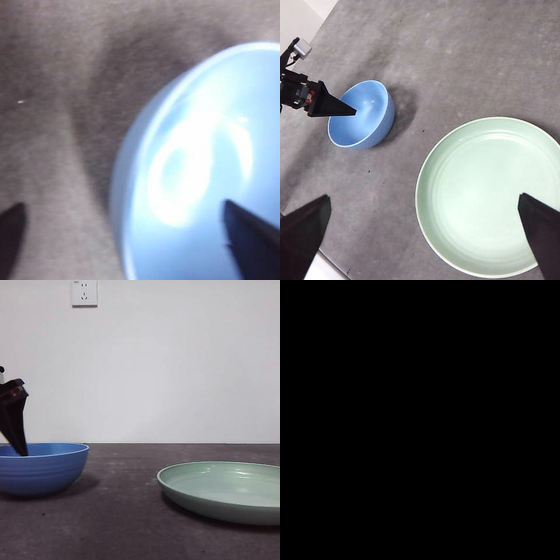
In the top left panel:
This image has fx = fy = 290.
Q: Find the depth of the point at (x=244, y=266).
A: 10.5 centimetres
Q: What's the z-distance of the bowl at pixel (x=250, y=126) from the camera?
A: 17.5 centimetres
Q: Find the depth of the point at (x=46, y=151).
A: 14.0 centimetres
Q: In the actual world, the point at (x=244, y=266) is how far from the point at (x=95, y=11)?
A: 13.0 centimetres
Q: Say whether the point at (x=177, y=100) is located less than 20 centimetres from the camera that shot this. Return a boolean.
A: True
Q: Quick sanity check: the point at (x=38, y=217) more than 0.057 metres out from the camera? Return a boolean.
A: True
